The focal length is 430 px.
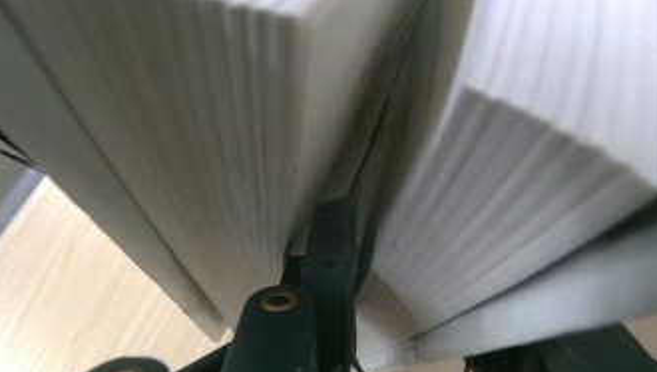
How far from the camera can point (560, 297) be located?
5.8 centimetres

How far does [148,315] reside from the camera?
0.914 ft

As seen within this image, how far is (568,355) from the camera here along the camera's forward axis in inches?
2.17

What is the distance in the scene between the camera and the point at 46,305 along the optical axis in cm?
32.8

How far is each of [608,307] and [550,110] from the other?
28mm

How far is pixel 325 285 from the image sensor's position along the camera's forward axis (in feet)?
0.26

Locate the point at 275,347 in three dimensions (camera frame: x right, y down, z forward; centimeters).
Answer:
(-0.7, 2.3, 6.0)

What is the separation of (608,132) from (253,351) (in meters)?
0.05

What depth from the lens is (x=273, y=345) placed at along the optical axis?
0.199ft

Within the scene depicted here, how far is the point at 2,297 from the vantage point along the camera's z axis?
1.168 feet

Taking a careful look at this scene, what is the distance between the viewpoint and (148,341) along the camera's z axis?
0.27m

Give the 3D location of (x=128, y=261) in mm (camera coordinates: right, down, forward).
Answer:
(-141, 54, 313)

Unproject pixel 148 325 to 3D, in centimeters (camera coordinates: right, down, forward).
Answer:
(-11.3, 8.8, 27.5)

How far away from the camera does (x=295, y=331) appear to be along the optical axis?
0.06 metres
